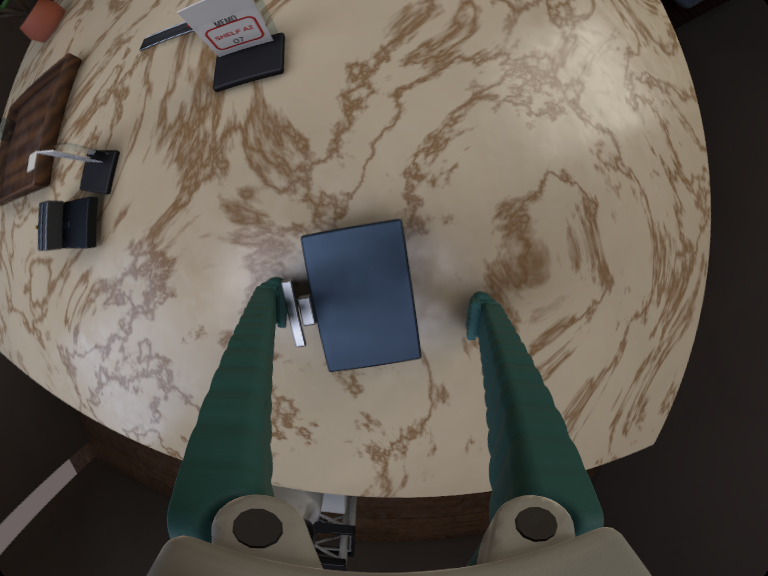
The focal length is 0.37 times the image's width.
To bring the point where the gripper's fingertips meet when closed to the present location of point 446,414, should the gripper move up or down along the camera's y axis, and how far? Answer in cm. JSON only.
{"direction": "down", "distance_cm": 14.2}

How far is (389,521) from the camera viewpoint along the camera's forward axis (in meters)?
1.296

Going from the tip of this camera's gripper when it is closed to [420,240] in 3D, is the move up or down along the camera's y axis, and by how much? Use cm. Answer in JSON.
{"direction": "up", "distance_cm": 6.9}

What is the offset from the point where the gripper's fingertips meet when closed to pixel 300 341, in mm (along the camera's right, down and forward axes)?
(-66, 28, -63)

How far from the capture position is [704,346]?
2.475ft

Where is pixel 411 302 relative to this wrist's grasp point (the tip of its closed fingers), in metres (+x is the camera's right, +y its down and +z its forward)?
(0.030, -0.006, -0.051)

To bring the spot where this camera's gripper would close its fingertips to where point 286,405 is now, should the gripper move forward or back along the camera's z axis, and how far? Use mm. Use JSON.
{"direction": "forward", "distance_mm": 24}

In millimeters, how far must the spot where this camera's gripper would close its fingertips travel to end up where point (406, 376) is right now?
92

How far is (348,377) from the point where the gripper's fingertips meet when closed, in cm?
9.4

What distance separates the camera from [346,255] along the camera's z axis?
0.796 feet

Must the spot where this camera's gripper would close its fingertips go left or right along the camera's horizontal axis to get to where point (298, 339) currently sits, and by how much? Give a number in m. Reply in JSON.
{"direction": "left", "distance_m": 0.068}

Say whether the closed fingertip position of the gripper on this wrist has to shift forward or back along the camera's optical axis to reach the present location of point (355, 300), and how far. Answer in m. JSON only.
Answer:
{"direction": "back", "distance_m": 0.053}

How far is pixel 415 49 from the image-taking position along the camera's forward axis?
256 millimetres

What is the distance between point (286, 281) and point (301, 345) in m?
0.057

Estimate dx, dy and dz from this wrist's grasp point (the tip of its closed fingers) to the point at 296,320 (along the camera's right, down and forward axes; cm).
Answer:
(-6.9, 0.9, -6.6)

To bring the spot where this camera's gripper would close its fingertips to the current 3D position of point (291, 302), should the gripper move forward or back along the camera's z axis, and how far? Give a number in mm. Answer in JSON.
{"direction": "back", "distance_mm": 69}

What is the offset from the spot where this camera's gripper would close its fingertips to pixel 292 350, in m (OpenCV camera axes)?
(-0.099, 0.053, 0.011)

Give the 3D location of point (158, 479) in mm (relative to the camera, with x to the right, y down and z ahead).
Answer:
(-1571, 1334, 1240)
